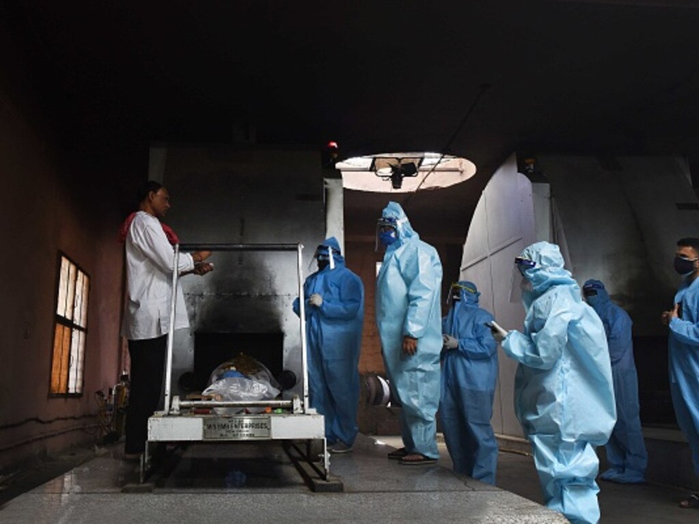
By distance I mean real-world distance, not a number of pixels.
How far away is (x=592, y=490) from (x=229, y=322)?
3290 millimetres

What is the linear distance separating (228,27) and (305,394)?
3.28 metres

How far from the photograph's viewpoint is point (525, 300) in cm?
326

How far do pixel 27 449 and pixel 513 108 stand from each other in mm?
5525

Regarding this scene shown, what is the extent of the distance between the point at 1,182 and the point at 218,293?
1847 millimetres

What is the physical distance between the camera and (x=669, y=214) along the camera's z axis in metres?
6.19

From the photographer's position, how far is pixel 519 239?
6.49 meters

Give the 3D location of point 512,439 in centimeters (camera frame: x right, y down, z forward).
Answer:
(177, 193, 660)

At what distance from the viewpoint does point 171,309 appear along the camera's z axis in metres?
2.82

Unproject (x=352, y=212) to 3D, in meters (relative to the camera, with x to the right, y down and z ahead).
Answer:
(0.06, -0.82, 10.10)

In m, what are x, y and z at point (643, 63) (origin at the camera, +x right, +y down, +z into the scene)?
(2.57, -1.74, 5.31)

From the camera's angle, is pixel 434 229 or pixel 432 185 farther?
pixel 434 229

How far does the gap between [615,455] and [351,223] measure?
21.8ft

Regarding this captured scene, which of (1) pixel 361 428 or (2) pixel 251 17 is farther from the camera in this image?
(1) pixel 361 428

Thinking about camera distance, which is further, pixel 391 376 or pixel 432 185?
pixel 432 185

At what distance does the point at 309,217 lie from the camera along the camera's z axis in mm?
5617

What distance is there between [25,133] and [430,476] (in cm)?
428

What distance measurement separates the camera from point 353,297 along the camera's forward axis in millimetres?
4113

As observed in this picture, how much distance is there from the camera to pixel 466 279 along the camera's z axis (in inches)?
322

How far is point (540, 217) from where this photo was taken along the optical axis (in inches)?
244

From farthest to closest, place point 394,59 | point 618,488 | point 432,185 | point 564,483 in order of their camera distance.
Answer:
point 432,185 > point 394,59 > point 618,488 > point 564,483

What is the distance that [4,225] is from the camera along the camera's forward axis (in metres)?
4.61

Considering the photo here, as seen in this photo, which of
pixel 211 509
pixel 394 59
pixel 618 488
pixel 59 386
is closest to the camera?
pixel 211 509
